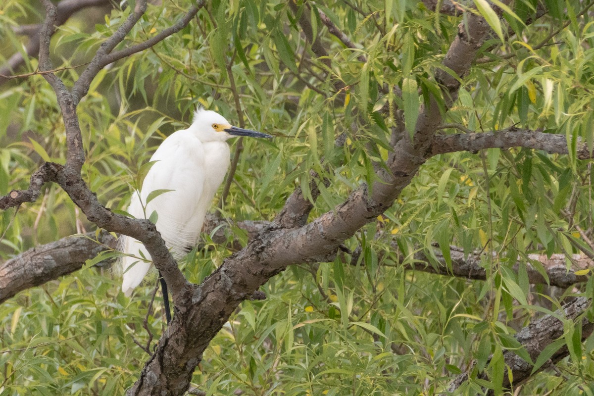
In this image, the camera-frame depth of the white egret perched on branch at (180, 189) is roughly 1590 millimeters.
